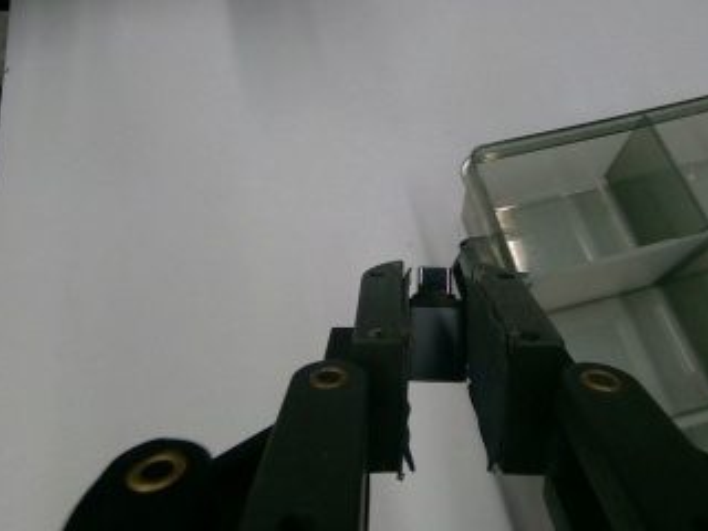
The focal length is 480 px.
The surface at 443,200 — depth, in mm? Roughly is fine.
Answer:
200
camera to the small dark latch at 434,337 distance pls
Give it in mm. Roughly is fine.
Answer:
90
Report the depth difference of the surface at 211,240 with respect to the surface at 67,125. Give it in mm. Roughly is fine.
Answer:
-35
